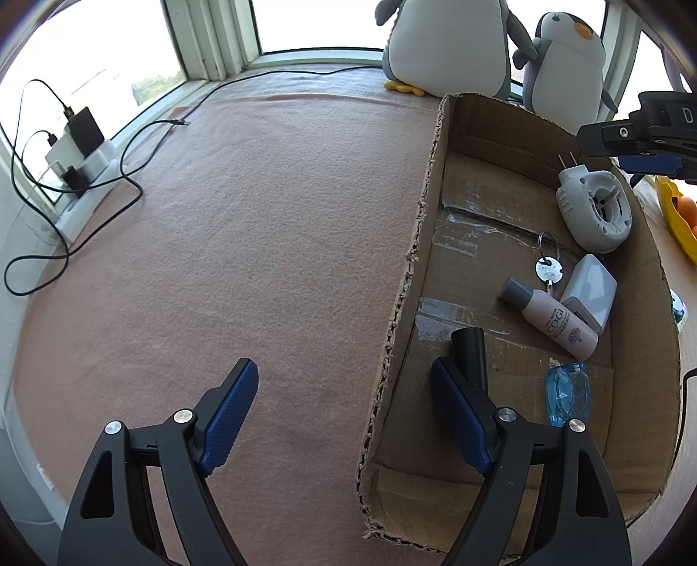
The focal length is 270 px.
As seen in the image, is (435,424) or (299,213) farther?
(299,213)

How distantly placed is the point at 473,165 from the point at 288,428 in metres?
0.23

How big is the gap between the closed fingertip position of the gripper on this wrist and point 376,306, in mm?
36

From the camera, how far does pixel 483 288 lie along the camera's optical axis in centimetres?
14.3

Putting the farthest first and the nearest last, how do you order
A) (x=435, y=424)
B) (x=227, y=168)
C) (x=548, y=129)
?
(x=227, y=168), (x=548, y=129), (x=435, y=424)

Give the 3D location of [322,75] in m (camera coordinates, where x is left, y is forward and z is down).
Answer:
(0.032, 0.328, -0.340)

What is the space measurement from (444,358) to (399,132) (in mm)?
218

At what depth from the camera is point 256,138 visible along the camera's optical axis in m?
0.23

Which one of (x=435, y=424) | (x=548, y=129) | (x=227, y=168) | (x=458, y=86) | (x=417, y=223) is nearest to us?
(x=417, y=223)

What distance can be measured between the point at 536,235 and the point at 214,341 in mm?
225

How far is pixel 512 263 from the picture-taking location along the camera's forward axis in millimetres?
149

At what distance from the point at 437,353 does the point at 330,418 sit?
0.06 metres

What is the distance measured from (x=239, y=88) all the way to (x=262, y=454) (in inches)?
19.21

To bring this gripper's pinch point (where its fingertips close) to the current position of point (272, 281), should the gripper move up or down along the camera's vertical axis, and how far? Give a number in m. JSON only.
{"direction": "up", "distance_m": 0.040}

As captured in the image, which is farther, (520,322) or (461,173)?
(461,173)

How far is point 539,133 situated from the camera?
0.15 metres

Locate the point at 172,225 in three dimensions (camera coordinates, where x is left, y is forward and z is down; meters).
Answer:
(0.141, 0.187, -0.054)

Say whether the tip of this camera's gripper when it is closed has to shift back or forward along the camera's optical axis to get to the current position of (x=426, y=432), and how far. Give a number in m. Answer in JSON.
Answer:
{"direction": "back", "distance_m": 0.021}

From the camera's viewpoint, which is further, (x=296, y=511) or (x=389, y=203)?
(x=389, y=203)

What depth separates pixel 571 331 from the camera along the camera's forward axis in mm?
108

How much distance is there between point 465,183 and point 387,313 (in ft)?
0.40

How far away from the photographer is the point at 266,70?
36.8 cm

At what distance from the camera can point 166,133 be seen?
276mm

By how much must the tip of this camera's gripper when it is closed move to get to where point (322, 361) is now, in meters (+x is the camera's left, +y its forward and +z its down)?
(0.010, 0.003, 0.001)

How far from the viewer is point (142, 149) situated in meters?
0.27

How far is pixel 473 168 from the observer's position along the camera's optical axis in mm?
191

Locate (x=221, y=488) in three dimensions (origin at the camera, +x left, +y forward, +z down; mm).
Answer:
(64, 102, 104)
